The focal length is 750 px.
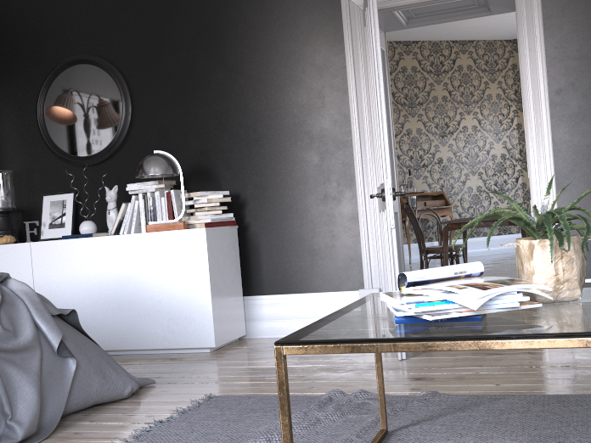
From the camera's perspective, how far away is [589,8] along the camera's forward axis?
502cm

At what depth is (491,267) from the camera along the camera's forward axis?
10678 mm

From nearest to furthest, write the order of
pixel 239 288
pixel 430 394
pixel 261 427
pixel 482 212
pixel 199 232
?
1. pixel 261 427
2. pixel 430 394
3. pixel 199 232
4. pixel 239 288
5. pixel 482 212

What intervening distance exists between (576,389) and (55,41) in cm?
500

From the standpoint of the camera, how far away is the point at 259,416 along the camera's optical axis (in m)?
3.40

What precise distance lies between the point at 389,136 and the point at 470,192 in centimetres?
784

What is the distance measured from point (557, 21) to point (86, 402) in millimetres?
3847

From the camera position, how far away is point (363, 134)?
554 centimetres

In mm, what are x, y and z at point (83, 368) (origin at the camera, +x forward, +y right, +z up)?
(3806, -1069, -744)

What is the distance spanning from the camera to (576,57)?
505cm

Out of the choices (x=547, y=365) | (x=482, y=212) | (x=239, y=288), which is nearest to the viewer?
(x=547, y=365)

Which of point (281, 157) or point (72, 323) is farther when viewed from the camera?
point (281, 157)

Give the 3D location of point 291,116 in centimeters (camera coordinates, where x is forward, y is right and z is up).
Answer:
(572, -3, 80)

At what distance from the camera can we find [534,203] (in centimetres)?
516

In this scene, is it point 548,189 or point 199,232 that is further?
point 199,232

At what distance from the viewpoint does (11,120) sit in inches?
258

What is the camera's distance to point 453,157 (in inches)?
531

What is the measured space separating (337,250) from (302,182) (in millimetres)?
579

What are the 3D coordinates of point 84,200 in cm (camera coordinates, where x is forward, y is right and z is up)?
(634, -177, 17)

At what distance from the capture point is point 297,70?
570cm

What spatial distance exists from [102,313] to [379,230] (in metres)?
2.13

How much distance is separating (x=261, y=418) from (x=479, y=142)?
437 inches

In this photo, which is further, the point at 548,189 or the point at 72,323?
the point at 72,323
